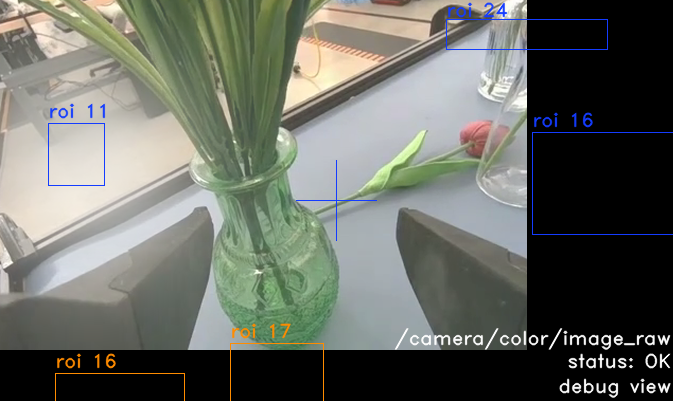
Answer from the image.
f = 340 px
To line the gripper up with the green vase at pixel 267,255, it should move 0.6 inches left and 1.6 inches down.
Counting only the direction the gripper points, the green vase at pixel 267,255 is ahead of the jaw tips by 1.7 inches.
